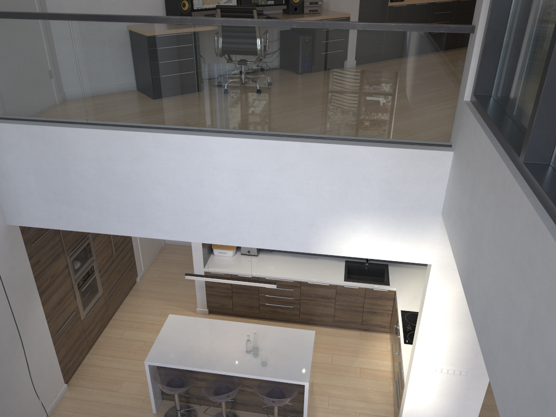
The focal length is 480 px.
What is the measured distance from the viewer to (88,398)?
594 cm

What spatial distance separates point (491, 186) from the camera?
2.67 m

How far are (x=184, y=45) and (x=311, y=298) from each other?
4212mm

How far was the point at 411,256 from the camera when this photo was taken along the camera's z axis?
419 cm

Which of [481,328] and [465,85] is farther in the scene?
[465,85]

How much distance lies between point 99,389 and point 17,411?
1082mm

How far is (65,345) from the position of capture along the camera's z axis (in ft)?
19.6

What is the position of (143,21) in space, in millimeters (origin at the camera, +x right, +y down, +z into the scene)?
(-1028, -1425, 3667)

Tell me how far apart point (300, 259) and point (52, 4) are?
14.7 feet

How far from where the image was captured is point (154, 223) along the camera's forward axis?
445 centimetres

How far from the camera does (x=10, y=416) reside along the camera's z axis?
501 cm

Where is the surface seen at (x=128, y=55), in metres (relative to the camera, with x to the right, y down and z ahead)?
(-1.19, -1.22, 3.83)

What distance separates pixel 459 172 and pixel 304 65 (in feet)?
4.57

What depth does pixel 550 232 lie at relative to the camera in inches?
74.0

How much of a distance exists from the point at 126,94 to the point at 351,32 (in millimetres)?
1882

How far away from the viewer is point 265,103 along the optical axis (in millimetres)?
3846

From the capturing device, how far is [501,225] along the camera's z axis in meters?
2.44

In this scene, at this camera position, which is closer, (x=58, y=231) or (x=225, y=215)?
(x=225, y=215)

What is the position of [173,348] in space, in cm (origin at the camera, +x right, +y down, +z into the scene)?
(-120, 161, 554)

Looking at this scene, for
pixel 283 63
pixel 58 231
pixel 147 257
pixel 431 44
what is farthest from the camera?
pixel 147 257

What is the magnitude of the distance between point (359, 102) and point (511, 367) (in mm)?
2227

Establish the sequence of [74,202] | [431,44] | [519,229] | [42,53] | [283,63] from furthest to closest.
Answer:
1. [74,202]
2. [42,53]
3. [283,63]
4. [431,44]
5. [519,229]
